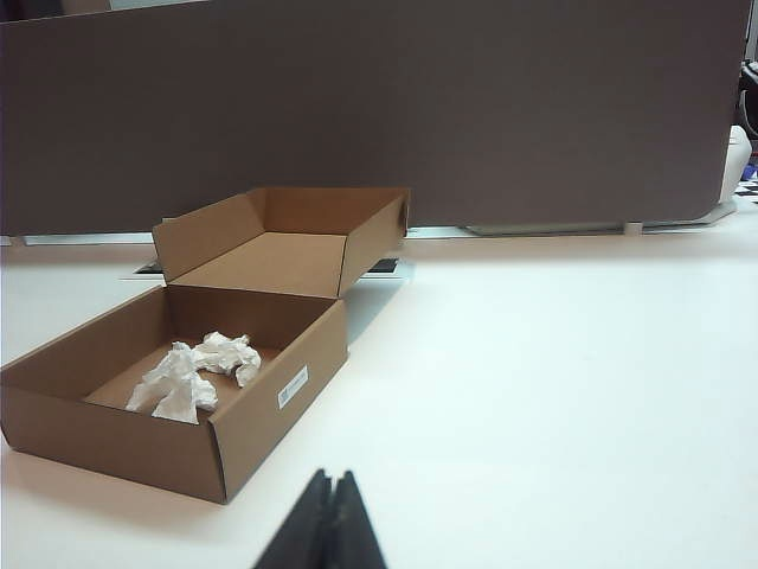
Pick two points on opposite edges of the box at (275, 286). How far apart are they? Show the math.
Real size ≈ 41.2 cm
Edges: (80, 466), (383, 188)
Apparent size = √((383 - 80)² + (466 - 188)²) = 411 px
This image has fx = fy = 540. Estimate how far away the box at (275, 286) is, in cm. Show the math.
Distance = focal length · real size / apparent size = 540 · 41.2 / 411 = 54.1 cm
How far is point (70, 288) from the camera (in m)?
0.724
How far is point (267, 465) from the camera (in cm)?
37.4
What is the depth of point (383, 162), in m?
0.751
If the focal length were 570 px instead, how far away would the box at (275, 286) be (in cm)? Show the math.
Distance = focal length · real size / apparent size = 570 · 41.2 / 411 = 57.1 cm
